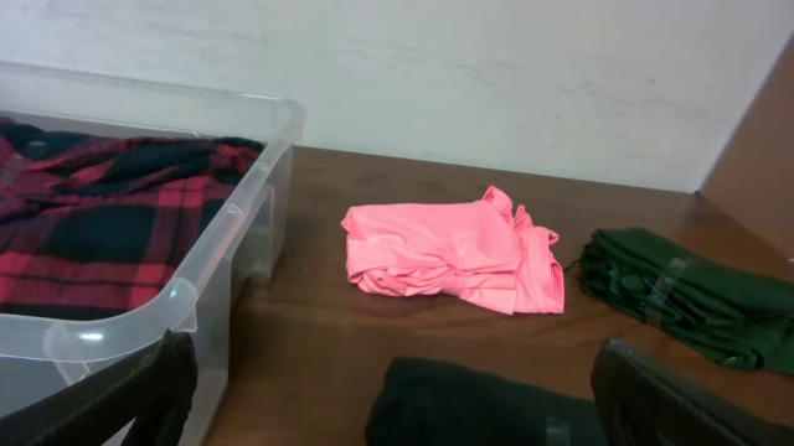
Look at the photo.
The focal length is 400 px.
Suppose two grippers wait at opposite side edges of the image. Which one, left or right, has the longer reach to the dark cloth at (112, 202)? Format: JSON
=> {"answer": "right"}
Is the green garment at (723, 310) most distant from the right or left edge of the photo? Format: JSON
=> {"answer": "left"}
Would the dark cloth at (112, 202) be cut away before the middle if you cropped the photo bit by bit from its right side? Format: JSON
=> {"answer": "no"}
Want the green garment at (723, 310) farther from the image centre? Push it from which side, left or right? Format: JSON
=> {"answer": "left"}
